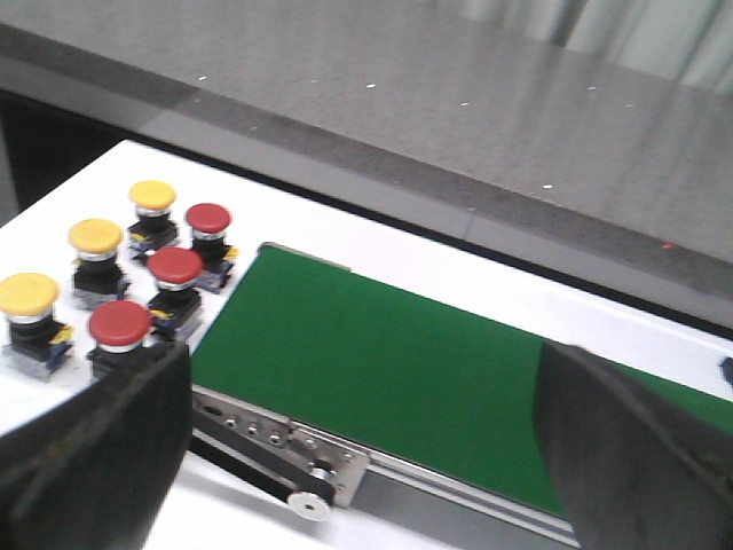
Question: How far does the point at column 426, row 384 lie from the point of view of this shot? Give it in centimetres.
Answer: 39.1 cm

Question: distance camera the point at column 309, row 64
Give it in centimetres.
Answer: 69.7 cm

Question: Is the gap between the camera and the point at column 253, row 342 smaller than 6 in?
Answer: no

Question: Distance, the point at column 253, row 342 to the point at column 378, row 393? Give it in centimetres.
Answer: 9.2 cm

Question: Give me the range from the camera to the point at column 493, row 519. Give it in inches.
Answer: 15.8 in

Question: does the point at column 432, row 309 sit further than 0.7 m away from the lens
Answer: no

